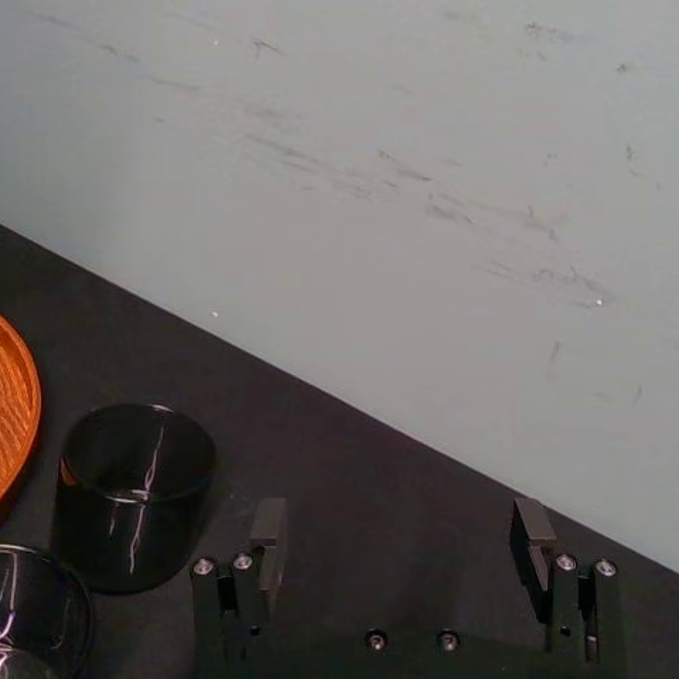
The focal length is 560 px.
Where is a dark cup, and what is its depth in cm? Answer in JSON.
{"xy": [137, 463], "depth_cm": 27.6}
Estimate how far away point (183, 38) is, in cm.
39.4
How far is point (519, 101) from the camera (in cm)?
34.2
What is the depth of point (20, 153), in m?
0.470
